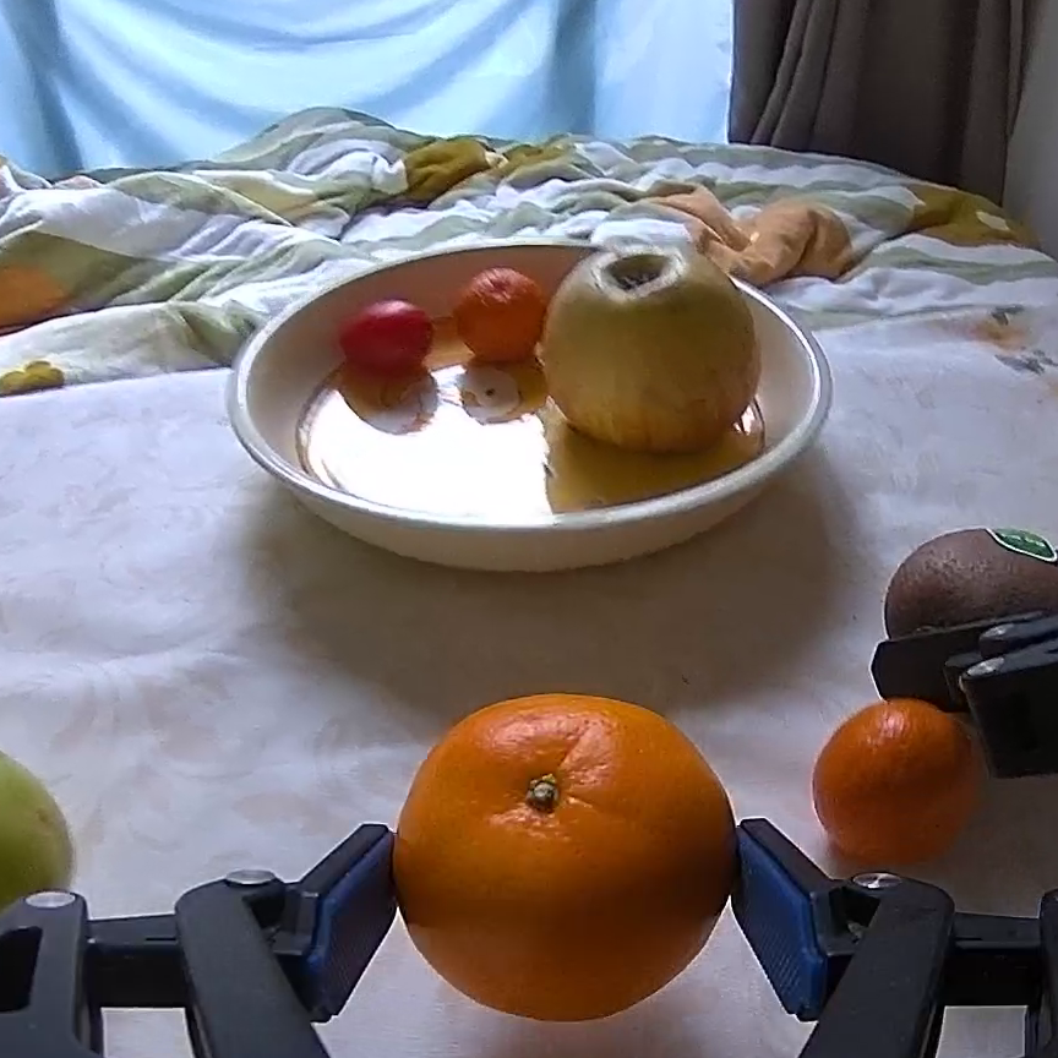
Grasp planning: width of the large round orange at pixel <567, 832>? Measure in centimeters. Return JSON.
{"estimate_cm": 5.1}
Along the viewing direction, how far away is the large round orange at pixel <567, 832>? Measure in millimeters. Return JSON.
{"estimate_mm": 125}
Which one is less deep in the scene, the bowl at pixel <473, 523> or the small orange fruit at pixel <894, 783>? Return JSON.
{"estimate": "small orange fruit"}
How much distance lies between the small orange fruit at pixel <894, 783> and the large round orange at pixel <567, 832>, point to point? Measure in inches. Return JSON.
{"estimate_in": 3.5}
